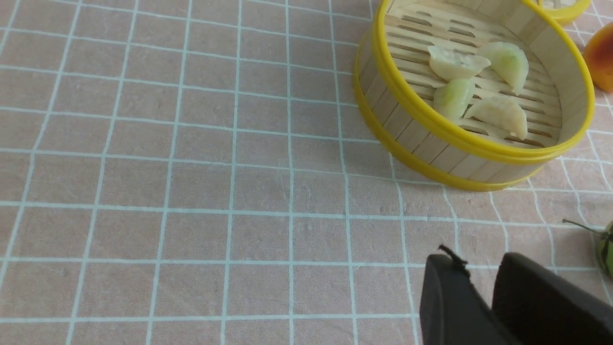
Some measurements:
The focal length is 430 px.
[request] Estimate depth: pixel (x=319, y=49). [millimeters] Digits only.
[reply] 446
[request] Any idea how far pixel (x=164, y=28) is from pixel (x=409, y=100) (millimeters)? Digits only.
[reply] 238
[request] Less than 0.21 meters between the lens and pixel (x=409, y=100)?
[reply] no
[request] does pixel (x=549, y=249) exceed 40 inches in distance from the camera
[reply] no
